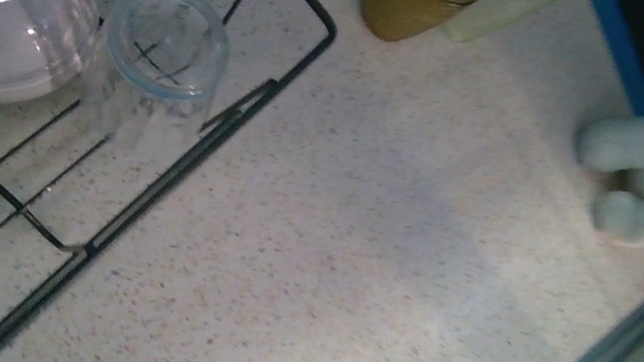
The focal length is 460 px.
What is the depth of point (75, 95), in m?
0.285
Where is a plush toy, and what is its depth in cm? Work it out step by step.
Location: (637, 215)
Edge pixels: (627, 120), (627, 243)
Size in pixels = 243 - 120 = 123 px
Real size ≈ 12.3 cm
Distance = focal length · real size / size in pixels = 460 · 12.3 / 123 = 46.0 cm
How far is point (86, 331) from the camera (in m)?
0.274
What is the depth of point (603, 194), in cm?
48.6
